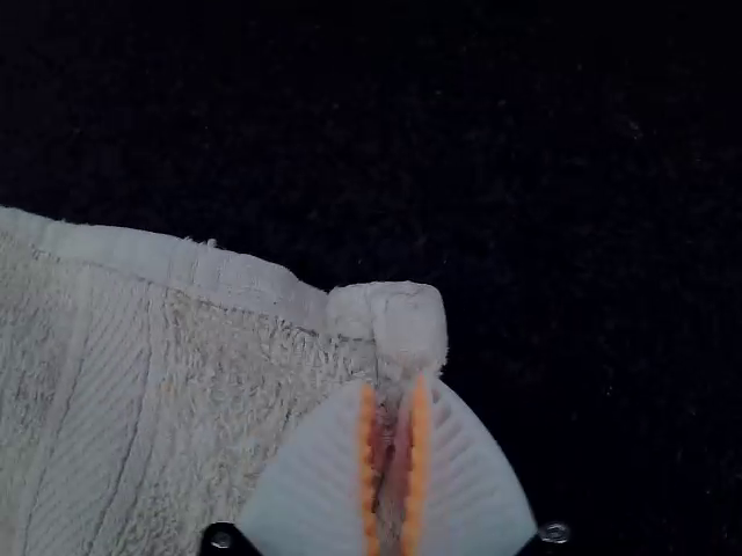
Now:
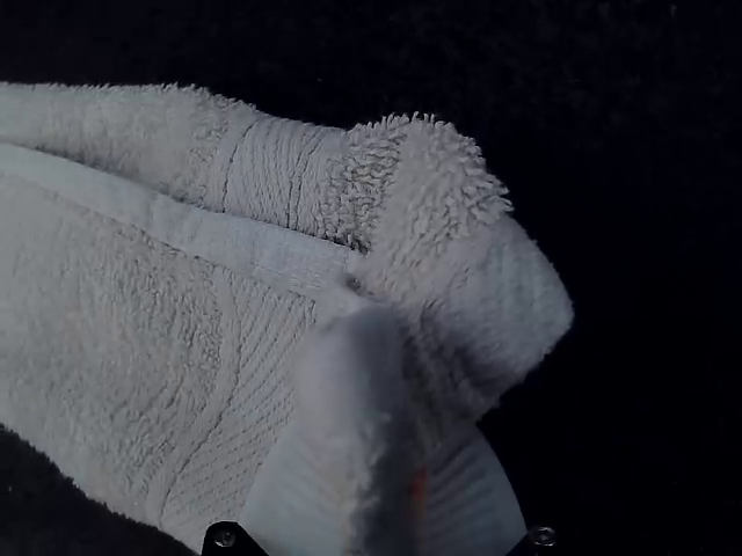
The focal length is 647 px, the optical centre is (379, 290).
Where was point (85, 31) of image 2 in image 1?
out of view
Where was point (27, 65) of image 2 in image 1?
out of view
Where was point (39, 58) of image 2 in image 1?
out of view
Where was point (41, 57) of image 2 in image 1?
out of view
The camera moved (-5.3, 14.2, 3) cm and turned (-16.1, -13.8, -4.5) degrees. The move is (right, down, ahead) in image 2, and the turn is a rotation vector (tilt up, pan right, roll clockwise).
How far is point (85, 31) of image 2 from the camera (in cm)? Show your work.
In image 1: out of view, so can't triangulate
Depth: about 16.3 cm
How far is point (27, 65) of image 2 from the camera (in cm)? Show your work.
In image 1: out of view, so can't triangulate
Depth: about 17.9 cm
